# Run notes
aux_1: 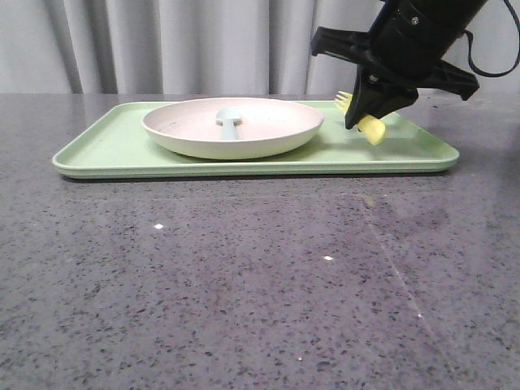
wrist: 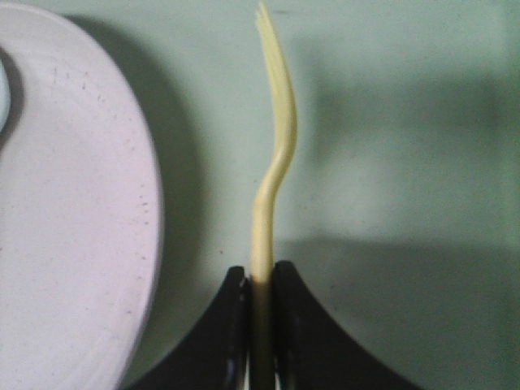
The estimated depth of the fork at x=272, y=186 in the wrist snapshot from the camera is 12.6 cm.
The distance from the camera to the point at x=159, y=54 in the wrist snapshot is 17.7 cm.
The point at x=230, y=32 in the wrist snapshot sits 16.9 cm from the camera.
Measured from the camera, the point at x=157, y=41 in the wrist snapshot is 17.8 cm away.
